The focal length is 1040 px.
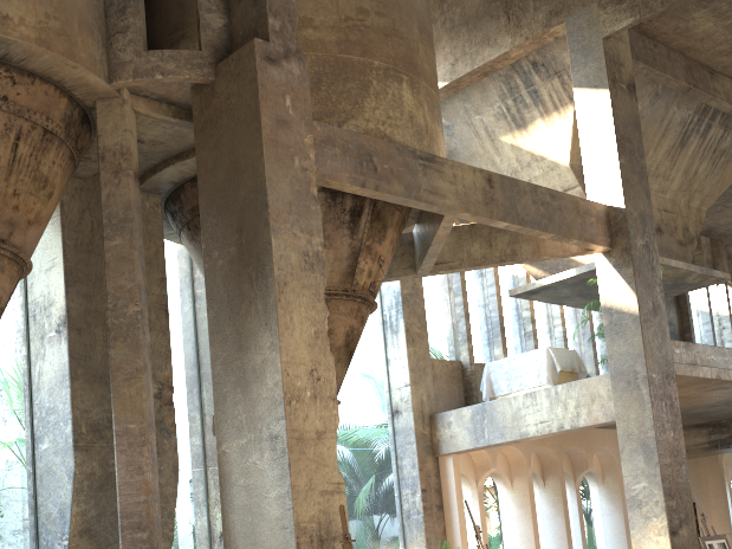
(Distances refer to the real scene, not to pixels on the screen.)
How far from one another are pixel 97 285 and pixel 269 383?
3.79 metres

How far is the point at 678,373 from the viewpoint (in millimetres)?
14795

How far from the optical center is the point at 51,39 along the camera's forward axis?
9.69 m

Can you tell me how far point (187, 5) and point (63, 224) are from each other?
2.93 meters

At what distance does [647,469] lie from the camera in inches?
551

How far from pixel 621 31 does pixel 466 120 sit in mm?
3592

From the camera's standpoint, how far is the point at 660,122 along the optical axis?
18.5m

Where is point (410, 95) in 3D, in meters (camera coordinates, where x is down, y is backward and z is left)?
(-2.12, -12.89, -0.54)

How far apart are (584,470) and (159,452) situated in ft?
34.4

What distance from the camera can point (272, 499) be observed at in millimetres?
9028

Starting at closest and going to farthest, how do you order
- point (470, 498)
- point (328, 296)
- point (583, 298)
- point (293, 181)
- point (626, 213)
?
point (293, 181), point (328, 296), point (626, 213), point (583, 298), point (470, 498)

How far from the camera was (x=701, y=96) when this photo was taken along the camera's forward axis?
17947 mm

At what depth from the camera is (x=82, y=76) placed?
33.2 ft

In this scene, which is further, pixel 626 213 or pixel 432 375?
pixel 432 375

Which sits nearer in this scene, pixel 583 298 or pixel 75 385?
pixel 75 385

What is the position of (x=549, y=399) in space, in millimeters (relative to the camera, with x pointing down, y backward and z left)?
(1921, -15886, -2829)

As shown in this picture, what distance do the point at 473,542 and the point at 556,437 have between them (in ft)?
118

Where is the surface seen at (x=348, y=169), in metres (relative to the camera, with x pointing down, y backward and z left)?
(-1.13, -11.66, 0.19)

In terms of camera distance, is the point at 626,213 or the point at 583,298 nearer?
the point at 626,213

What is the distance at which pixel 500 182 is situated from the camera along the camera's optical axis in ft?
44.3

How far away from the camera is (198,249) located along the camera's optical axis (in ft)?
43.1

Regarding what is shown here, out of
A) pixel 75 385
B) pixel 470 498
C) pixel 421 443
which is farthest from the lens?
pixel 470 498

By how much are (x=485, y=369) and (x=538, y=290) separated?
77.2 inches
